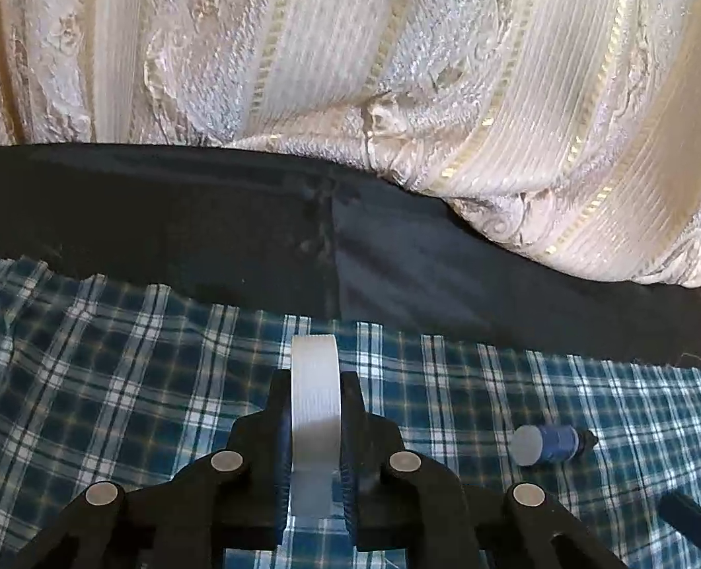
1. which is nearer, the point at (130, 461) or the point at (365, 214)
the point at (130, 461)
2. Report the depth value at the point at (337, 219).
roughly 26.8 cm
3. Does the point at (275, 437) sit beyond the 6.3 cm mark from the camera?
yes
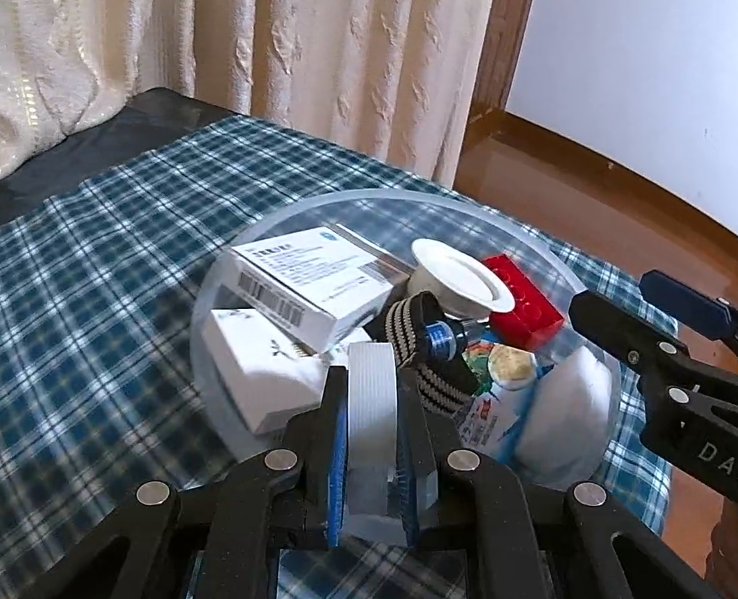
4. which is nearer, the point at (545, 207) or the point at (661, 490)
the point at (661, 490)
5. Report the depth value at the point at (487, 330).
roughly 22.9 cm
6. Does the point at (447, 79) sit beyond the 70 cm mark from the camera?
yes
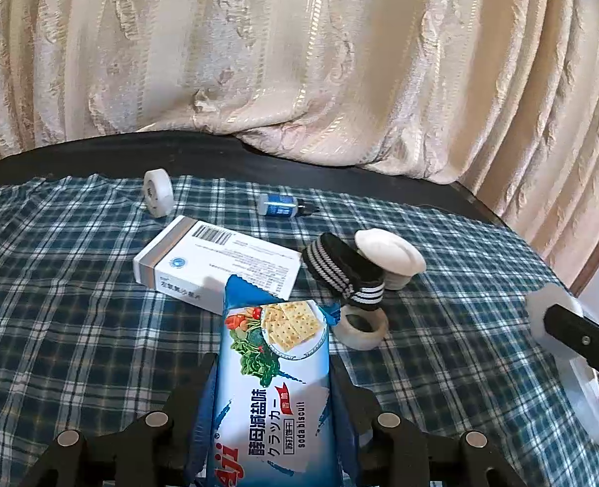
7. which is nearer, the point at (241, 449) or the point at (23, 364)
the point at (241, 449)
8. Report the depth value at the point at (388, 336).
roughly 19.7 cm
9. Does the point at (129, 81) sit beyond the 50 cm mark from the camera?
no
